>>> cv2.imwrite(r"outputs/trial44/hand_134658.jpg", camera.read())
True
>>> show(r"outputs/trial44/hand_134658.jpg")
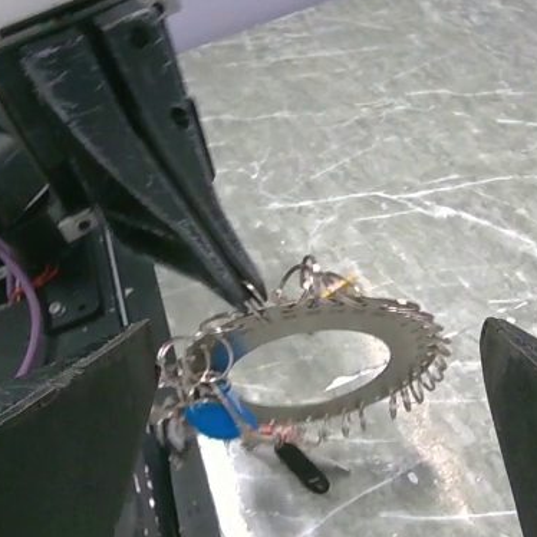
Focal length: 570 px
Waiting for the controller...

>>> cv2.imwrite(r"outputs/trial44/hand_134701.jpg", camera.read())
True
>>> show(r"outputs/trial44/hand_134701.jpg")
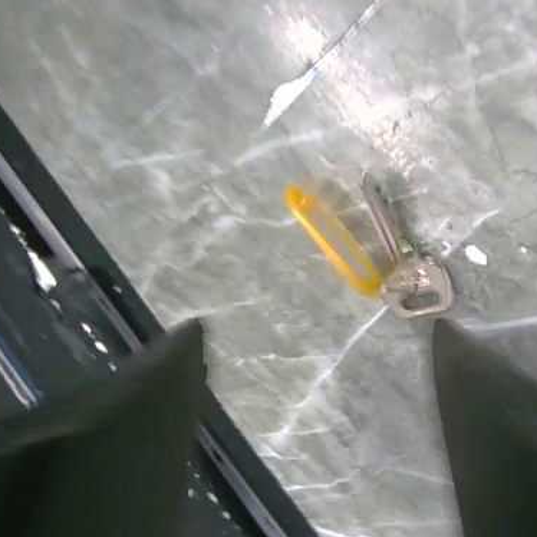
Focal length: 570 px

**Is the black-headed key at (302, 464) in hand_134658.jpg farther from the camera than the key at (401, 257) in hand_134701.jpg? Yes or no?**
yes

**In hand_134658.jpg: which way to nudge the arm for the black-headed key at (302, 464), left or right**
left

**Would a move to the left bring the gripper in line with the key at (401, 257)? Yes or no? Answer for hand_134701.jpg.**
no

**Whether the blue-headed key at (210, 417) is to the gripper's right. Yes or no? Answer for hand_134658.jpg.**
no

